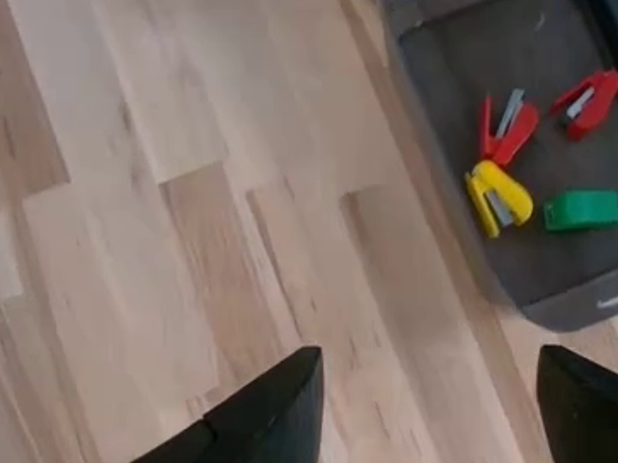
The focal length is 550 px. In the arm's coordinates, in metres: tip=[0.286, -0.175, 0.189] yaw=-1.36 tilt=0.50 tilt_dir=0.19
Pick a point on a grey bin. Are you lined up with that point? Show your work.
Grey bin: pixel (564, 273)
Spot straight below the gripper: (401, 354)
Error right in the image ≈ 0.092 m
Error up in the image ≈ 0.046 m
Image right, in the arm's axes = (cos(yaw), sin(yaw)) = (cos(-1.36), sin(-1.36)) = (0.209, -0.978)
Image up, in the arm's axes = (-sin(yaw), cos(yaw)) = (0.978, 0.209)
Move = error right * image right + error up * image up = 0.092 * (0.209, -0.978) + 0.046 * (0.978, 0.209) = (0.064, -0.080) m
Goal = tip + move = (0.286, -0.175) + (0.064, -0.080) = (0.350, -0.255) m
Distance to move = sqrt(0.064^2 + (-0.080)^2) = 0.102 m
Lined up (within 0.02 m)? 0.102 >= 0.02, so no
